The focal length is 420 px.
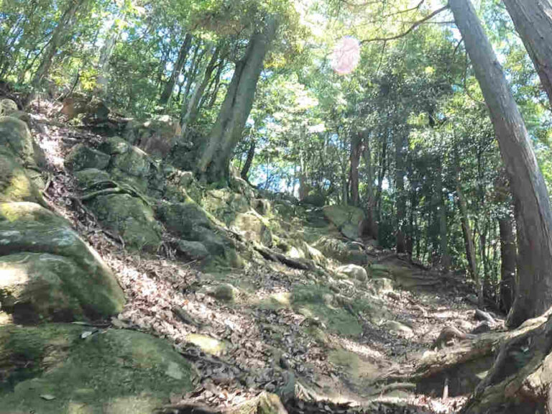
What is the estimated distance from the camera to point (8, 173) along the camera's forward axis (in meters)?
6.13

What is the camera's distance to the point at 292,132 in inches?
902

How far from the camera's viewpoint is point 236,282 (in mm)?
7670

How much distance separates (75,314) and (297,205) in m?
20.0

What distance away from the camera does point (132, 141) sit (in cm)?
1262

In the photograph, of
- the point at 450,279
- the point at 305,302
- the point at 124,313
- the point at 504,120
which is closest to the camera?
the point at 124,313

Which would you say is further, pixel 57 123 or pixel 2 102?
pixel 57 123

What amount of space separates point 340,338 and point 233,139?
8221 millimetres

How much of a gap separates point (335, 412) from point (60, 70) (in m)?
13.5

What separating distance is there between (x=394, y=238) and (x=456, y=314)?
9251 mm

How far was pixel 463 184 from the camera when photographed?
46.1ft

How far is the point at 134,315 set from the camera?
4298 mm

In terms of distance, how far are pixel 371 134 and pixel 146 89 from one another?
1074 cm

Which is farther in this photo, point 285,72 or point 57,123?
point 285,72

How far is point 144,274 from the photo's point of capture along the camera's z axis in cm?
620

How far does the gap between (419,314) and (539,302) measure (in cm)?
582

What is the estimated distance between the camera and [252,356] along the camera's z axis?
460 cm

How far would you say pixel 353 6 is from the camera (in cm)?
866

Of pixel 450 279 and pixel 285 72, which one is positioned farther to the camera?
pixel 285 72

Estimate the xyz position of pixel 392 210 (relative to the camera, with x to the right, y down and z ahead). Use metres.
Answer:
(5.97, 0.21, 21.02)

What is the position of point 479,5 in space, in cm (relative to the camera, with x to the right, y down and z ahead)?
(601, -594, 1192)

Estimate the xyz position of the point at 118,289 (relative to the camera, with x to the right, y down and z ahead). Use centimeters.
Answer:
(-164, 86, 444)

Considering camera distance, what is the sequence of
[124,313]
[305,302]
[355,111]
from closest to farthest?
[124,313], [305,302], [355,111]
